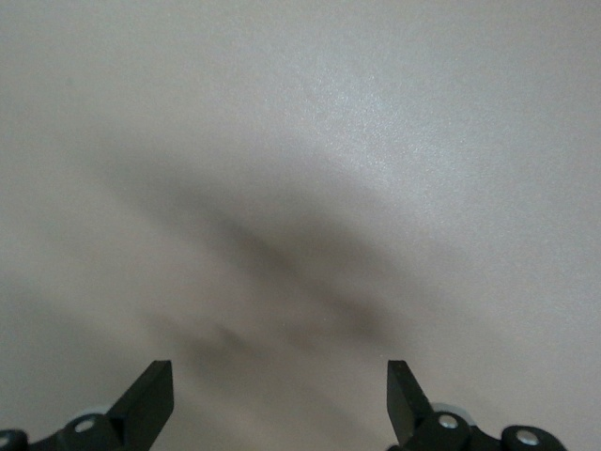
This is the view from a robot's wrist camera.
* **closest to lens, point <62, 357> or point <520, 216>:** point <520, 216>
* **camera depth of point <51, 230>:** 21.7 cm
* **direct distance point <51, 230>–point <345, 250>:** 17.6 cm
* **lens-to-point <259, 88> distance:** 19.6 cm
